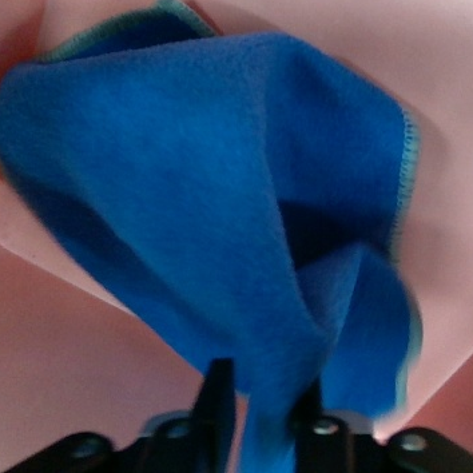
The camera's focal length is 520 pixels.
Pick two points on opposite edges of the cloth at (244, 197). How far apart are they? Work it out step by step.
Real span ~ 18.0 cm
Edges: (114, 20), (397, 404)
Span in the image = sqrt((397 - 114)**2 + (404 - 20)**2) = 477 px
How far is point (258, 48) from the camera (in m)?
0.15
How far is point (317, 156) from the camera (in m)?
0.18
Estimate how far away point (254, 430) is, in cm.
13.8
